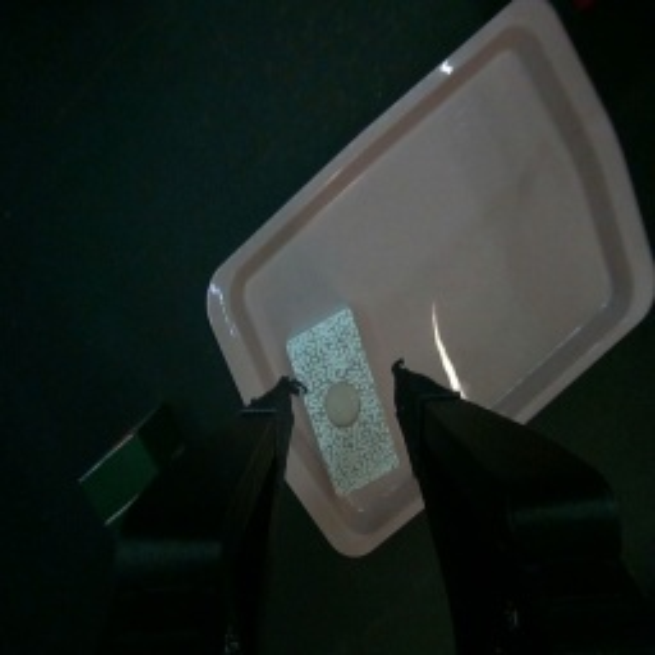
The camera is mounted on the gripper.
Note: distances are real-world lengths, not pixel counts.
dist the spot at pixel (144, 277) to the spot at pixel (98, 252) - 3 cm
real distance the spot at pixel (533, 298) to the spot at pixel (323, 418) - 14 cm
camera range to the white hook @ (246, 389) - Not in frame
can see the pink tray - Yes
